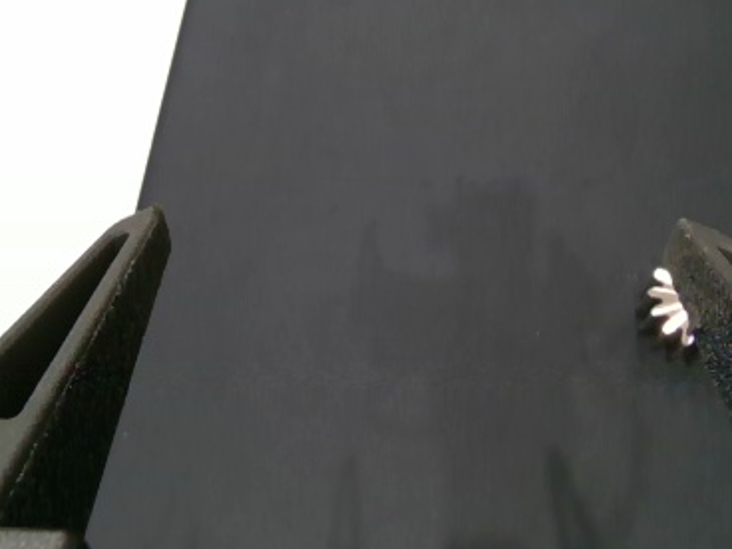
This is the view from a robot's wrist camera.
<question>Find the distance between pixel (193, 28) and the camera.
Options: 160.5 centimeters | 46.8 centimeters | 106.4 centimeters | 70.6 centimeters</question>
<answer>46.8 centimeters</answer>
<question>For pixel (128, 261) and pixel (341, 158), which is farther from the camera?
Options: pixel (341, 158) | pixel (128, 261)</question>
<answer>pixel (341, 158)</answer>
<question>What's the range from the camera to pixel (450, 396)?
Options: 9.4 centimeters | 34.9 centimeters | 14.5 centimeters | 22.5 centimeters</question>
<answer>34.9 centimeters</answer>
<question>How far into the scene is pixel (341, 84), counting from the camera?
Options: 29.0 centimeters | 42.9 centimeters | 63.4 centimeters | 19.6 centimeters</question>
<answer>42.9 centimeters</answer>
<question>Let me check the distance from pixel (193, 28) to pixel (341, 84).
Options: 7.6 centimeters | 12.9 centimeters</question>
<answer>12.9 centimeters</answer>
